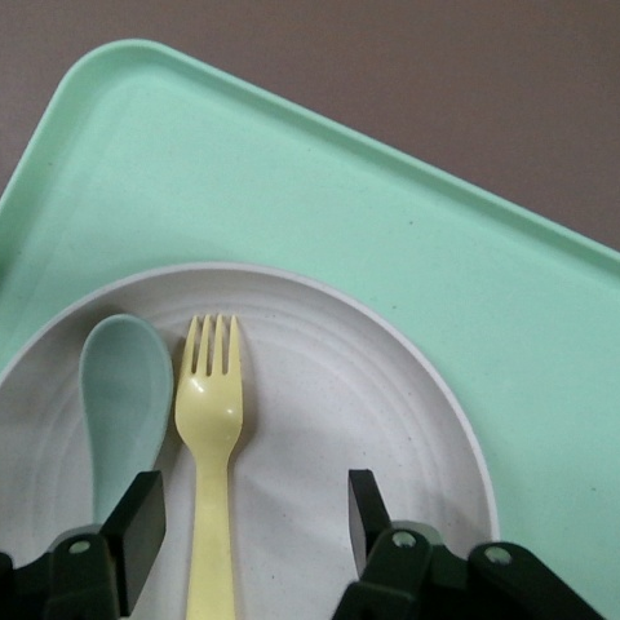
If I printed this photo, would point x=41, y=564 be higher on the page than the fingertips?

No

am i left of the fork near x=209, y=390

No

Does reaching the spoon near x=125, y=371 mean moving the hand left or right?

Left

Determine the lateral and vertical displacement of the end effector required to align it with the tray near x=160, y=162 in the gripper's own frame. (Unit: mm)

45 millimeters to the left; 119 millimeters up

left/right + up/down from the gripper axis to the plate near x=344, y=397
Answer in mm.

33 millimeters to the right; 21 millimeters up

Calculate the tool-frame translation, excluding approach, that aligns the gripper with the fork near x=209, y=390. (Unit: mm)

20 millimeters to the left; 25 millimeters up

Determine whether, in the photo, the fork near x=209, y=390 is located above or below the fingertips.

Above

